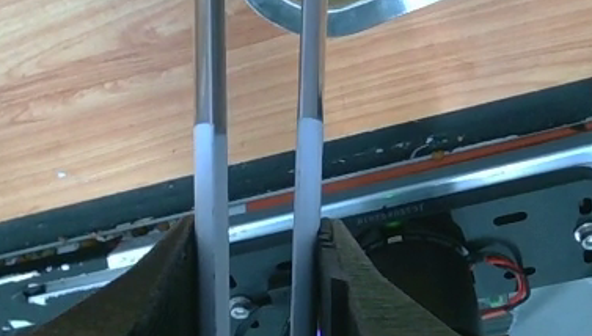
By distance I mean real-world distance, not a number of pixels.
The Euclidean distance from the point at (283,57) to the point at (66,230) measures 0.173 m.
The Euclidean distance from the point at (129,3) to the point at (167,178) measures 0.091 m.
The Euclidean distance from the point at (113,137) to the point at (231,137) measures 0.054 m.
